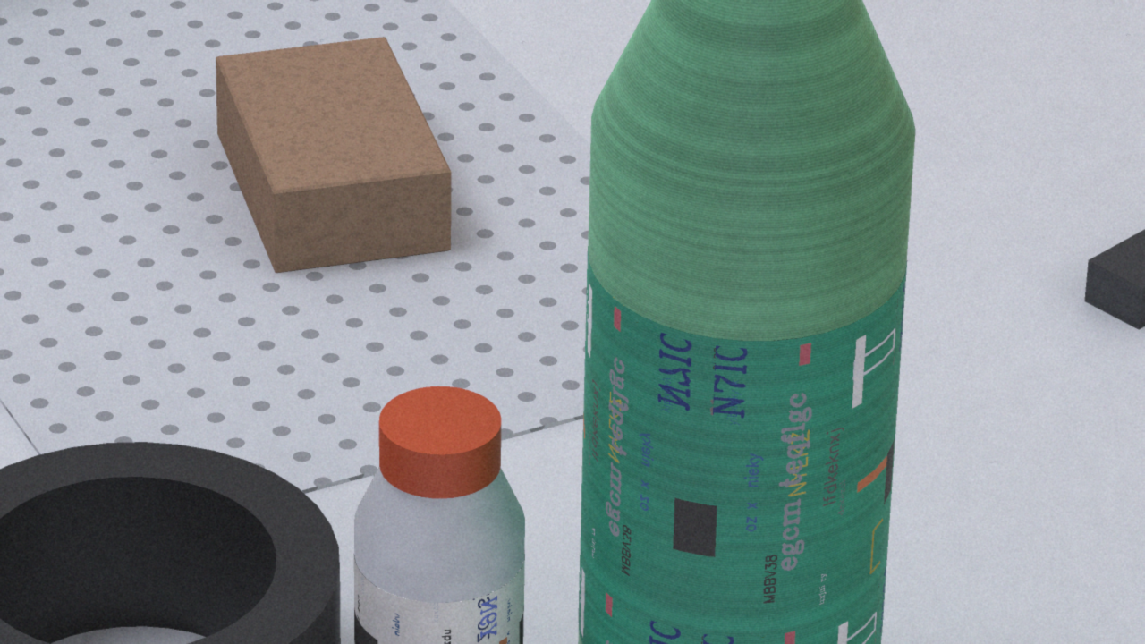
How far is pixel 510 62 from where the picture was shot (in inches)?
60.25

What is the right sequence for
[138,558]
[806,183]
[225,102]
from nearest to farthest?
[806,183], [138,558], [225,102]

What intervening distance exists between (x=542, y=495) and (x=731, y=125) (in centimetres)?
25.2

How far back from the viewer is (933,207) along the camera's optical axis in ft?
4.794

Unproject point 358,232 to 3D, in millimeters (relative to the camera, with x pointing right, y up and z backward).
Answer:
(-63, 26, -1419)

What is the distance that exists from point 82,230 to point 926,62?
281mm

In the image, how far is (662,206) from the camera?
3.643 feet

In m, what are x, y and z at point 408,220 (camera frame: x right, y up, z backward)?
(-0.048, 0.030, -1.422)

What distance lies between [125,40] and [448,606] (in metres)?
0.396

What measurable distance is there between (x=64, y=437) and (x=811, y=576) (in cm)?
27.2

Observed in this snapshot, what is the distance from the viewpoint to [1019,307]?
4.644 feet

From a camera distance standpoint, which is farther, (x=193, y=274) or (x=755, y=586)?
(x=193, y=274)

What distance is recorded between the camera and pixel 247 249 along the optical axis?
1431 mm

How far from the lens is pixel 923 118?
150.6 cm

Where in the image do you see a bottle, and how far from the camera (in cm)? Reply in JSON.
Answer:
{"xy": [439, 528], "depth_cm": 118.2}

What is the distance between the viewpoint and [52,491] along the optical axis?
48.98 inches

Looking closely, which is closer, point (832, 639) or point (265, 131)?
point (832, 639)

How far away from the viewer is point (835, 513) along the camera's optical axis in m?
1.157
